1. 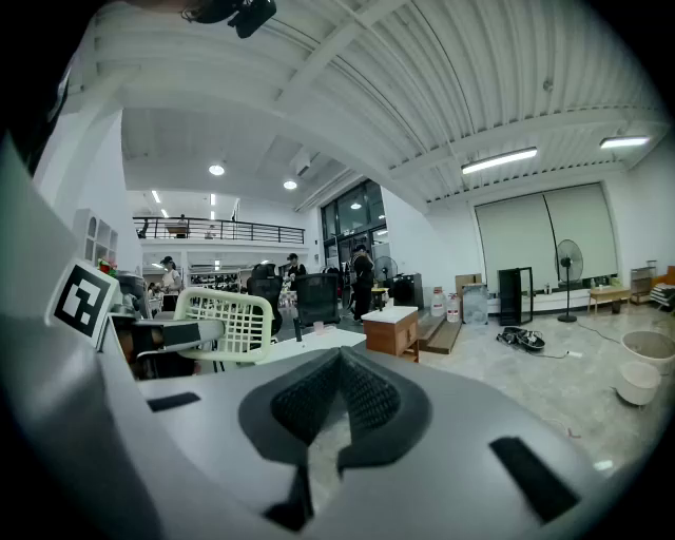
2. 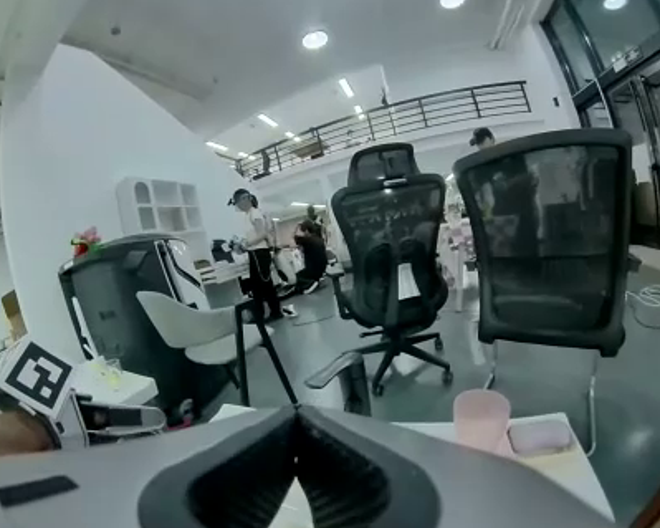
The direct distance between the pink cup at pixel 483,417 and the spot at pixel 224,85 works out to 769 cm.
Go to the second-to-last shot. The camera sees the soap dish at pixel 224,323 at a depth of 17 cm.
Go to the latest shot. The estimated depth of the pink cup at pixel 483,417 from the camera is 29 cm.
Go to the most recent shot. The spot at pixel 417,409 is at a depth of 102 cm.
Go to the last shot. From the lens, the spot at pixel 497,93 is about 458 cm away.
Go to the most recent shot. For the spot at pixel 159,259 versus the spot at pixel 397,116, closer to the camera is the spot at pixel 159,259.
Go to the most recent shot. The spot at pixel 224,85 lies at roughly 545 cm from the camera.
